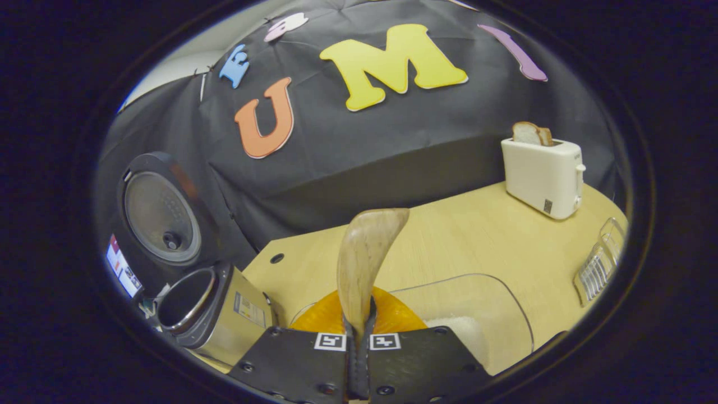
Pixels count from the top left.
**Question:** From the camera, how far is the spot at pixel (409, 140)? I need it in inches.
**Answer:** 17.9 in.

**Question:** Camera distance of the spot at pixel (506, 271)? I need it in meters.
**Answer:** The spot at pixel (506, 271) sits about 0.212 m away.

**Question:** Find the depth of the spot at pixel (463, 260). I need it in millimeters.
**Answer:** Roughly 283 mm from the viewpoint.

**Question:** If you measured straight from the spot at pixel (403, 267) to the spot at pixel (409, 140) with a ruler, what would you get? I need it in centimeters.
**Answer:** Somewhere around 37.6 cm.

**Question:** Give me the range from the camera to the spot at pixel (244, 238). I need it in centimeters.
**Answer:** 88.9 cm from the camera.

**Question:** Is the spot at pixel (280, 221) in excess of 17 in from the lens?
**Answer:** yes

